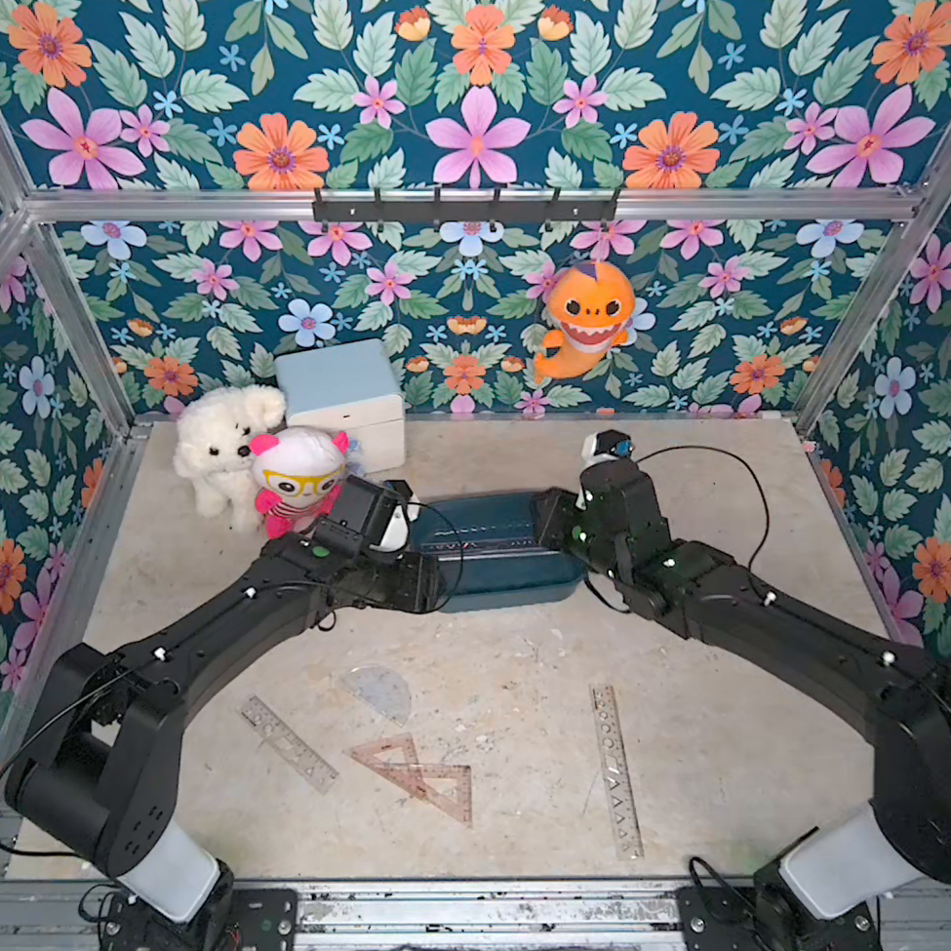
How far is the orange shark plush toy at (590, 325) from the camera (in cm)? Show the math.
Real size ≈ 10.8 cm
Edges: (552, 318), (628, 332)
Size in the image = √((628 − 552)² + (332 − 318)²) = 77 px
Focal length ≈ 710 px
Depth = focal length × real size / size in the image = 710 × 10.8 / 77 = 99.6 cm
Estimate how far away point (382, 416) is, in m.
1.071
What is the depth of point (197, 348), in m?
1.157
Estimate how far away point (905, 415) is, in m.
1.020
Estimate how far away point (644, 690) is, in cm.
92.2
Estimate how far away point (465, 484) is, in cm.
114.1
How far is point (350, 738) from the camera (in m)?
0.885
